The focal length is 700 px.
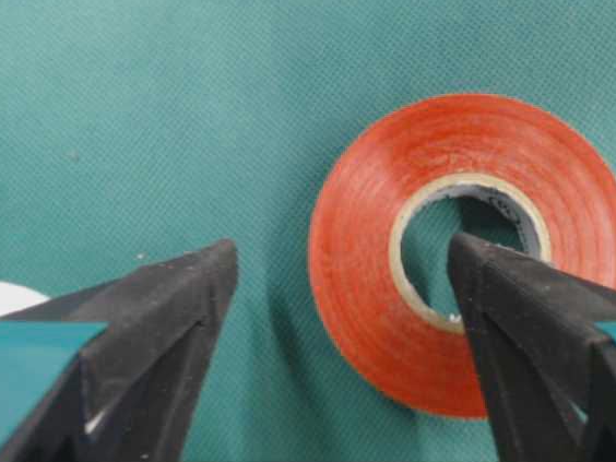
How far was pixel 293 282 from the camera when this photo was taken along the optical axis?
17.7cm

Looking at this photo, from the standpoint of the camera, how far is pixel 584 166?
6.00 inches

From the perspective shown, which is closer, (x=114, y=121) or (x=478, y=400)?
(x=478, y=400)

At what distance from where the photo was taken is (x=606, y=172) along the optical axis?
15.2cm

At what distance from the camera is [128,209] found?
0.601ft

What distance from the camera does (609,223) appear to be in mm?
152

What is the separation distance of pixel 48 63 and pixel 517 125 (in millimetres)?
125

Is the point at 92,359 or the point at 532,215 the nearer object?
the point at 92,359

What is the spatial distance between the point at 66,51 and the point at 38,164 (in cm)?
3.2

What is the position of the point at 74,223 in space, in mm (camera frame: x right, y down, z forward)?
(-62, -2, 184)

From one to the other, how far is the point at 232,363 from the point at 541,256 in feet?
0.259

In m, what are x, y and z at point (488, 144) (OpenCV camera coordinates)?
(0.040, -0.019, 0.155)

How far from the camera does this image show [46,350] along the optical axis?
3.75 inches

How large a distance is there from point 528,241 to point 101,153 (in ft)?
0.366

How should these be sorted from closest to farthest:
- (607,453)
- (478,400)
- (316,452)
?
(607,453)
(478,400)
(316,452)

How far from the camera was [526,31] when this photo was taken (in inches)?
7.00

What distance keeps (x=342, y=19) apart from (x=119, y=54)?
0.061 meters

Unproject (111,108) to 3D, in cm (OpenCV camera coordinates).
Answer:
(-5.3, -3.3, 18.7)

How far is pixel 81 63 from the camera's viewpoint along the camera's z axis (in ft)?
0.620

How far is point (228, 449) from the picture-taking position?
0.568 ft

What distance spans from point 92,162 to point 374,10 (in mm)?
85

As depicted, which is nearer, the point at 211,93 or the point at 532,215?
the point at 532,215

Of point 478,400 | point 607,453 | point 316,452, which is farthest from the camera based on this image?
point 316,452
